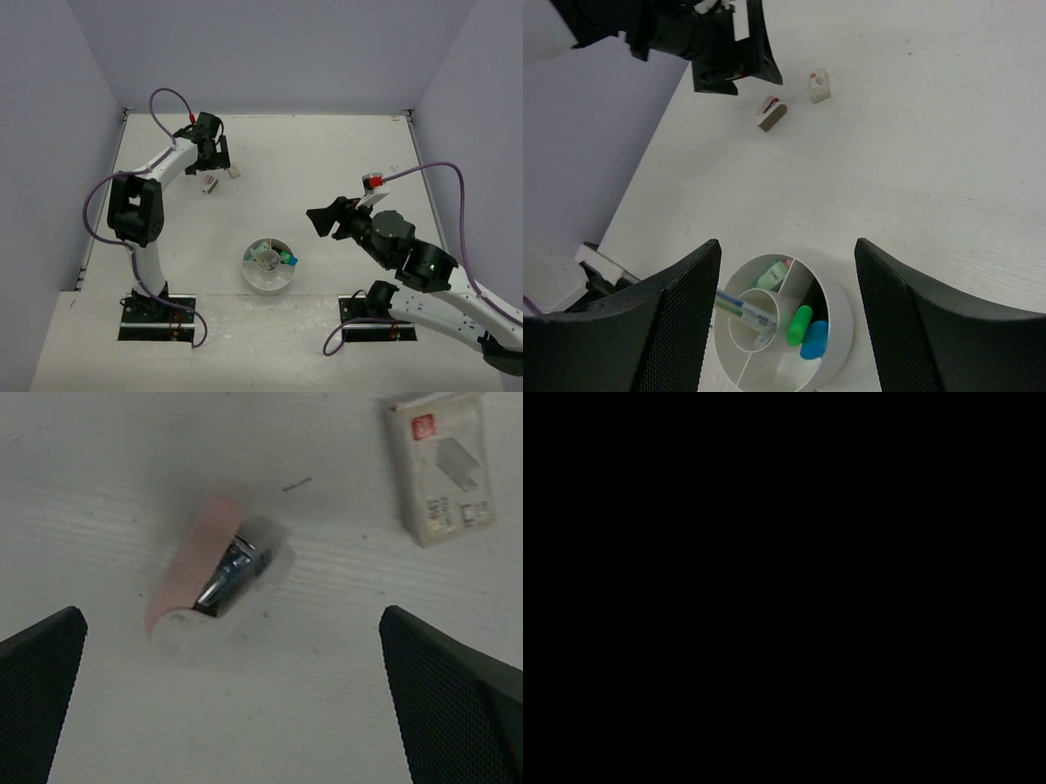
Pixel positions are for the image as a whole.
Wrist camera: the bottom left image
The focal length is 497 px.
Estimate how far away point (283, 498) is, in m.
0.203
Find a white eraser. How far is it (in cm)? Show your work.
Pixel: (442, 478)
Endpoints: (395, 471), (486, 454)
Span in pixels = √((486 - 395)² + (471 - 454)²) = 93 px
Real span ≈ 3.3 cm
Distance = focal length × real span / span in pixels = 497 × 3.3 / 93 = 17.6 cm
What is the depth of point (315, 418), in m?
0.191
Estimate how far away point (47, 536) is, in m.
0.209
